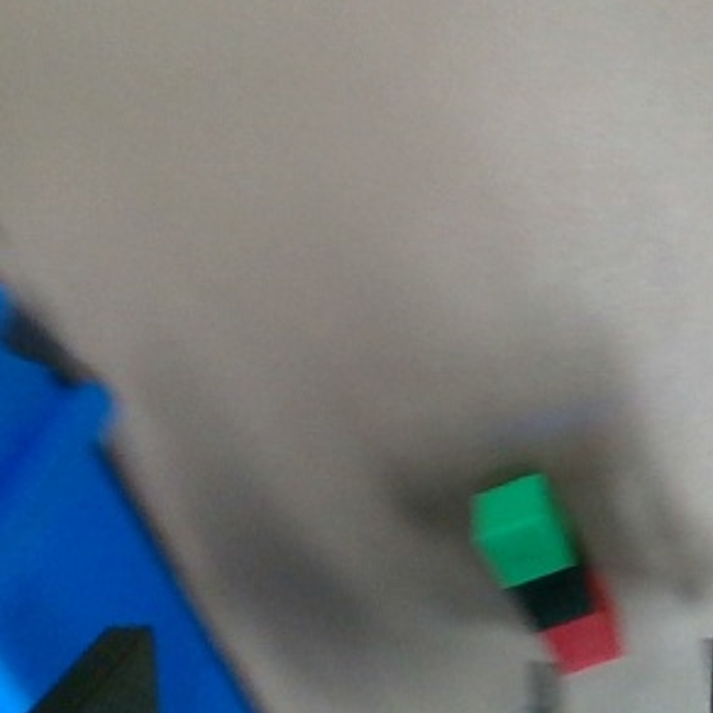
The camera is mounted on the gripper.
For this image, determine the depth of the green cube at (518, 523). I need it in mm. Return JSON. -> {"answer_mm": 379}
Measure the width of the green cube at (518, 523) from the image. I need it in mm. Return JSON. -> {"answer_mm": 34}
